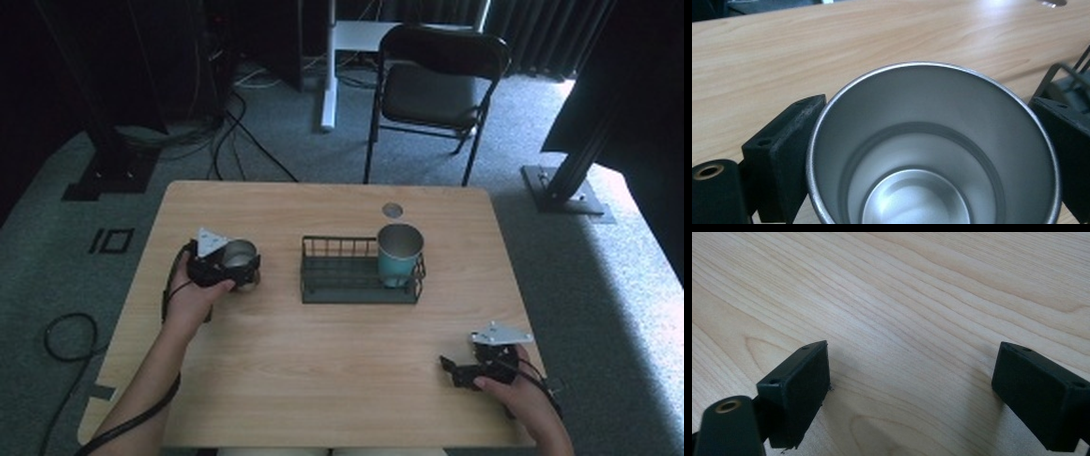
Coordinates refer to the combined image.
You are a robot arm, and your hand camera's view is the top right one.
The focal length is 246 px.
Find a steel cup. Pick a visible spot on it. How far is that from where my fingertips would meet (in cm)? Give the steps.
Where the fingertips would meet: pixel (924, 118), depth ≈ 11.4 cm
Steel cup: pixel (913, 136), depth ≈ 11.1 cm
Ahead = object depth − fingertip depth = 11.1 − 11.4 = -0.3 cm
Right of the fingertips ≈ -0.5 cm
Down from the fingertips ≈ 0.8 cm
Total distance = √(ahead² + right² + down²) = √((-0.3)² + (-0.5)² + 0.8²) = 1.0 cm
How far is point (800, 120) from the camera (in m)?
0.077
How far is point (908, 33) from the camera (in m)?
0.286
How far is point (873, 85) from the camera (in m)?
0.089
